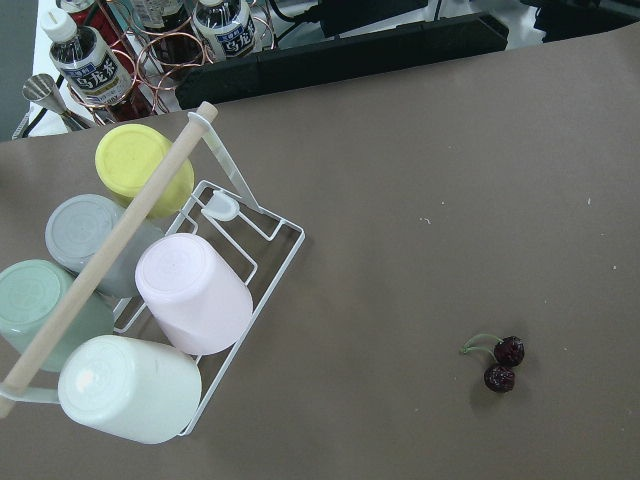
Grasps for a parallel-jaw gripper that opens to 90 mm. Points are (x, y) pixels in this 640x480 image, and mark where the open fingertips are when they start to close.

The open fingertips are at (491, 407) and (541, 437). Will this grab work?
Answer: No

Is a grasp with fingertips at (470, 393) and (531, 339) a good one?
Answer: Yes

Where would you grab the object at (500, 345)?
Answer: [[477, 354], [527, 376]]

